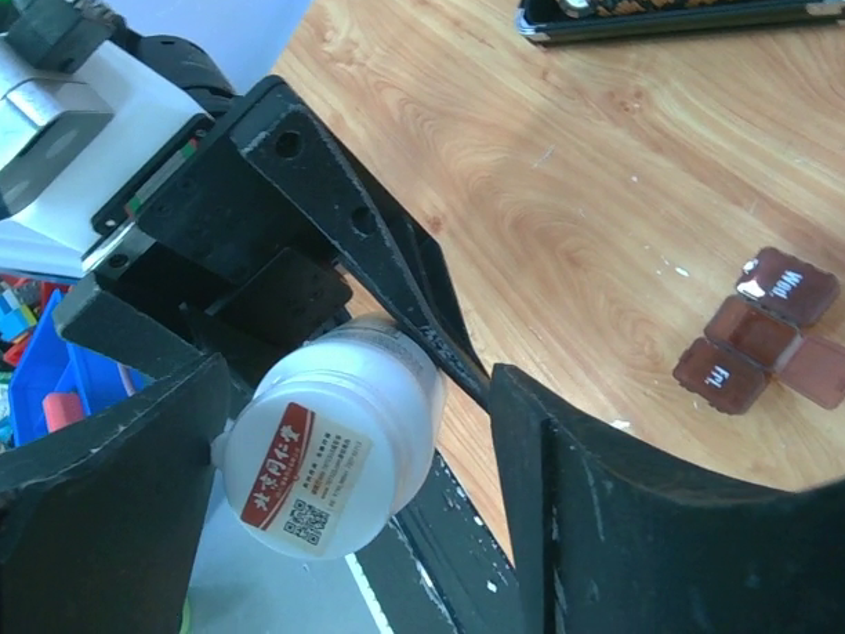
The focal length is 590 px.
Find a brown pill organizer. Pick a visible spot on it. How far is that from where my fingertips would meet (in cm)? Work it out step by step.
Where the fingertips would meet: pixel (357, 371), depth ≈ 14.9 cm
Brown pill organizer: pixel (754, 347), depth ≈ 30.7 cm
Forward = object depth - fingertip depth = 30.7 - 14.9 = 15.8 cm
Right of the fingertips ≈ 20.1 cm
Down from the fingertips ≈ 0.7 cm
Straight-line distance = √(forward² + right² + down²) = √(15.8² + 20.1² + 0.7²) = 25.6 cm
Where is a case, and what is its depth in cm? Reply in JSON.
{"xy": [840, 4], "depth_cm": 29.7}
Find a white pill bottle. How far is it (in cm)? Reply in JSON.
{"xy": [323, 453], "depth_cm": 13.1}
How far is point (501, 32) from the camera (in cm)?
48.0
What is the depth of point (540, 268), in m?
0.422
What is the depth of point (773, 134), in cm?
33.5
